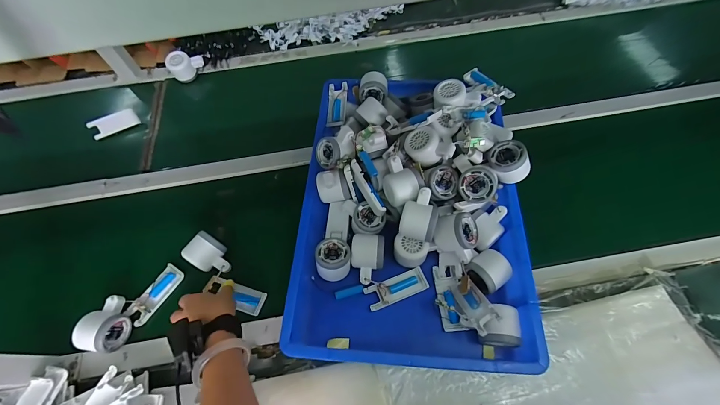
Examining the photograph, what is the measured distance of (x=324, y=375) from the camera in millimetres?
473

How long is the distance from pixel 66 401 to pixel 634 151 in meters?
0.97

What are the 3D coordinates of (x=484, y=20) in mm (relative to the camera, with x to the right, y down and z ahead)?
(343, -504, 867)

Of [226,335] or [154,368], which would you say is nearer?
[226,335]

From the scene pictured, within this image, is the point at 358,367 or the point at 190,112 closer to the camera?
the point at 358,367

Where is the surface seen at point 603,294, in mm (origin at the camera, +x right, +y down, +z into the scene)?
(397, 151, 512)

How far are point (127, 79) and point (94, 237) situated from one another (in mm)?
437

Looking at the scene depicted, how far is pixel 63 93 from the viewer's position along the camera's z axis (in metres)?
0.83

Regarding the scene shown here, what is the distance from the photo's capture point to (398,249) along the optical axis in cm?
52.4

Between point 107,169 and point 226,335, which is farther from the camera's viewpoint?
point 107,169

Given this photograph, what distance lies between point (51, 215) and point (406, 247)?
71.4 cm

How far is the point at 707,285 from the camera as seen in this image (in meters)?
0.53

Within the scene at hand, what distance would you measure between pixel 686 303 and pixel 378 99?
0.64m

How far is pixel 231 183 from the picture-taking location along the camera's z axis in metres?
0.64

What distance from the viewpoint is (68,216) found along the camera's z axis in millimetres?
636

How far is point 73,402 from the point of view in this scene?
0.45 metres

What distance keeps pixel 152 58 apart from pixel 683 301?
1.26m

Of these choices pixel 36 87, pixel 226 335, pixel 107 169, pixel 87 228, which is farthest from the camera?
pixel 36 87

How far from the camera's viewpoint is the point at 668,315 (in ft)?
1.63

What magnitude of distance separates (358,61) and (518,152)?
1.676ft

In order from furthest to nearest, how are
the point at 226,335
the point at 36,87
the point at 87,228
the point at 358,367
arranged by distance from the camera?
the point at 36,87 → the point at 87,228 → the point at 358,367 → the point at 226,335

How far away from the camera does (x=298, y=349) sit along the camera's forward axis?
0.44 meters

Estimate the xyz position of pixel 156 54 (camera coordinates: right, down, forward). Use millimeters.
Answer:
(-548, -400, 844)
